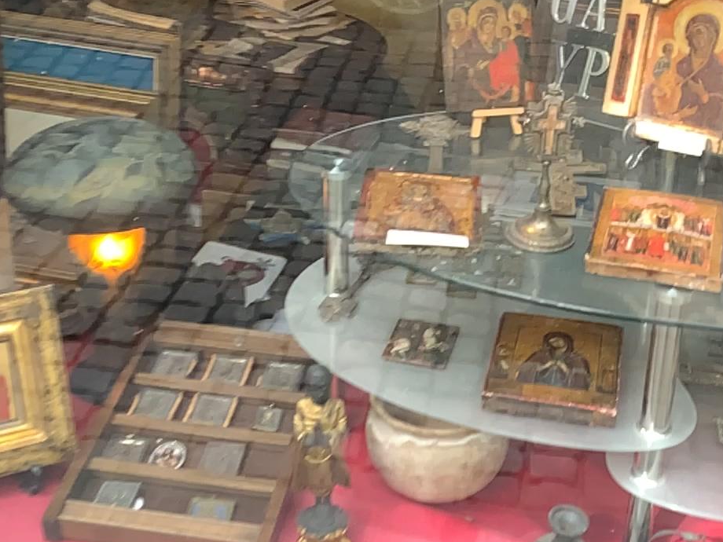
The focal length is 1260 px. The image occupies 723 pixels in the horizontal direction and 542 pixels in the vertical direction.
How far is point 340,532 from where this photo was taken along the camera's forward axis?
147 cm

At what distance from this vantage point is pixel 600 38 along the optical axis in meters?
1.06

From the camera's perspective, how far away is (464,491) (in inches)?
60.4

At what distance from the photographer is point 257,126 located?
1148 millimetres

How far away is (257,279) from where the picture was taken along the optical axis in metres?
2.00

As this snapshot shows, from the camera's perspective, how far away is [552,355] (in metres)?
1.43

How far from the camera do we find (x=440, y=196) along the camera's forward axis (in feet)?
4.54

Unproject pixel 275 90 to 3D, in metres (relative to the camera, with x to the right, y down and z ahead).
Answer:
(-0.08, -0.16, 1.12)

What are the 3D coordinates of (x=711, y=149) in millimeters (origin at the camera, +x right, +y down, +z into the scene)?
(320, -110, 1125)

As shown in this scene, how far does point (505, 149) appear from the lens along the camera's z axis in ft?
4.52

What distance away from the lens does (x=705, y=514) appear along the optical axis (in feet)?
4.62

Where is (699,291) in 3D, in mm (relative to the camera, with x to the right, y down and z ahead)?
(331, 20, 1212)
